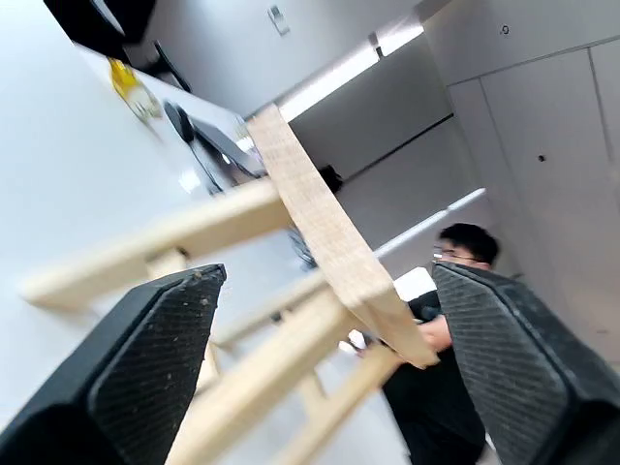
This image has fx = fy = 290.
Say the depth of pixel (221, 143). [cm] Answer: 87.9 cm
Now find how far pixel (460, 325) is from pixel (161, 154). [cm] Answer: 62.3 cm
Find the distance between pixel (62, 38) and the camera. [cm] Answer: 44.2 cm
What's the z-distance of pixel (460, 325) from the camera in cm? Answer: 8.4 cm
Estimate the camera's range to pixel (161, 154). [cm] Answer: 56.1 cm
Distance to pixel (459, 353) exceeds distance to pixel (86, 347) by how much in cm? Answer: 3.0 cm
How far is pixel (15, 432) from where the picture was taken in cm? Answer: 4.1 cm
